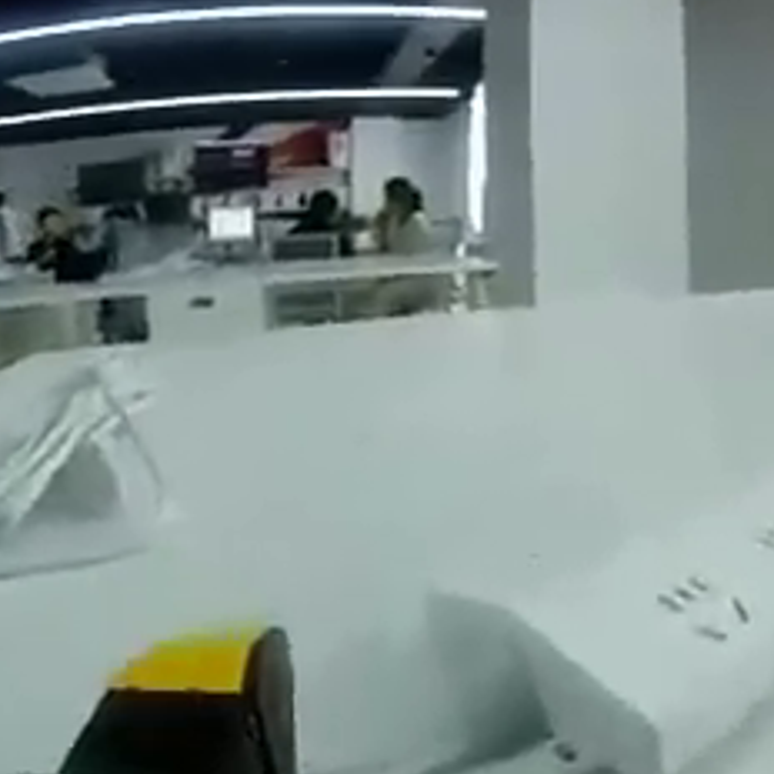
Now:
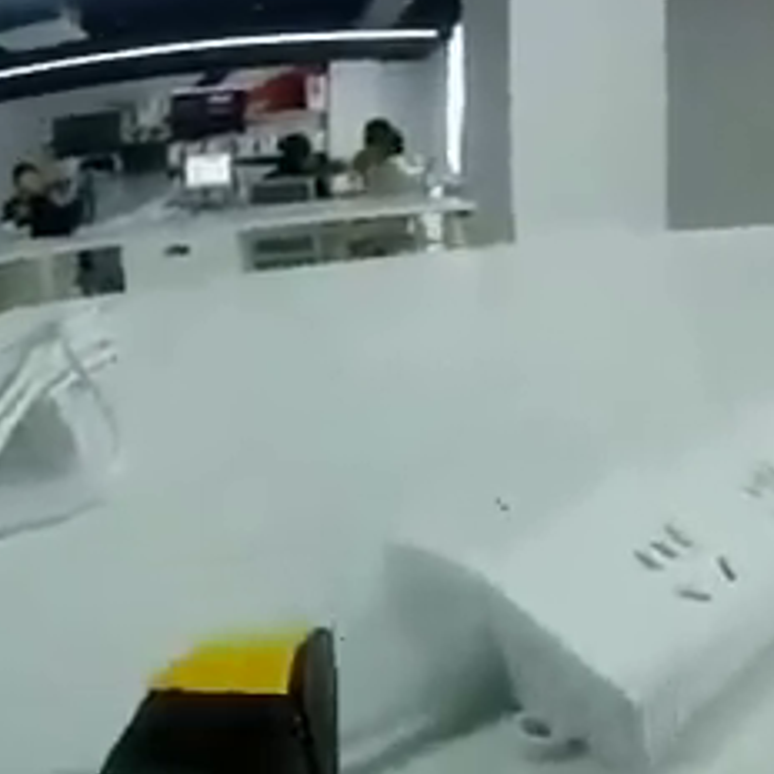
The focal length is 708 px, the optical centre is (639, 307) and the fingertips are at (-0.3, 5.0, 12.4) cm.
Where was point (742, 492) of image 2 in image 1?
[756, 542]
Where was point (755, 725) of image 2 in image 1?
[770, 752]
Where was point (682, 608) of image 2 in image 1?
[700, 646]
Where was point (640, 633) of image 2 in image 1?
[662, 668]
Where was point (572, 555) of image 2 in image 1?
[598, 596]
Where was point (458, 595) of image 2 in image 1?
[492, 633]
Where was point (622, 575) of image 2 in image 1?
[645, 616]
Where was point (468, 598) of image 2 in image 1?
[501, 636]
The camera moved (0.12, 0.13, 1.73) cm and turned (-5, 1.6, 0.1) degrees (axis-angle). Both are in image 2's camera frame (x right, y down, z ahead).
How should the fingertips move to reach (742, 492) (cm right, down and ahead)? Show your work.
Match in image 1: (756, 542)
Lens distortion: too large to triangulate
Depth ~ 19.8 cm
Right of the camera ~ 3.0 cm
Down from the camera ~ 5.3 cm
Offset = (right, down, depth) - fingertips = (3.0, 5.3, 19.8) - (-0.3, 5.0, 12.4) = (3.3, 0.3, 7.4) cm
Would the fingertips close on that exact spot? no
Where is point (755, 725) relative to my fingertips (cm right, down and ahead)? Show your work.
Match in image 1: (770, 752)
Lens distortion: too large to triangulate
Depth ~ 13.3 cm
Right of the camera ~ 2.5 cm
Down from the camera ~ 9.1 cm
Offset = (right, down, depth) - fingertips = (2.5, 9.1, 13.3) - (-0.3, 5.0, 12.4) = (2.8, 4.1, 0.9) cm
Would the fingertips close on that exact spot? no
